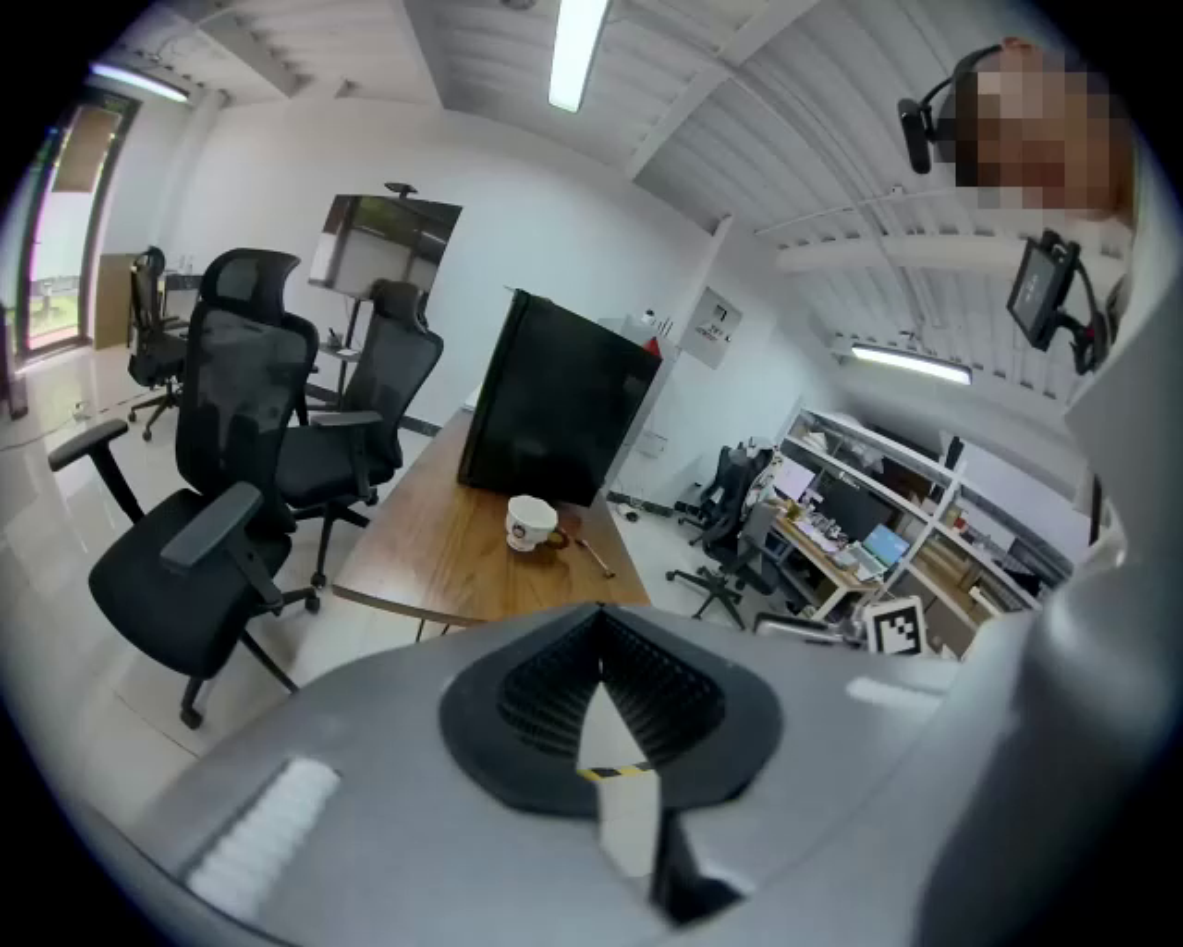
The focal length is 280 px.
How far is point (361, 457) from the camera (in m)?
0.788
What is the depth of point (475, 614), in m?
0.386
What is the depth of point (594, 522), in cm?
79.2
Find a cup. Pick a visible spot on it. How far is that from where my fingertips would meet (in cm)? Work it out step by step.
Where the fingertips would meet: pixel (615, 599), depth ≈ 11.0 cm
Cup: pixel (527, 531), depth ≈ 52.2 cm
Ahead = object depth − fingertip depth = 52.2 − 11.0 = 41.2 cm
Right of the fingertips ≈ -13.9 cm
Down from the fingertips ≈ 6.4 cm
Distance = √(ahead² + right² + down²) = √(41.2² + (-13.9)² + 6.4²) = 44.0 cm
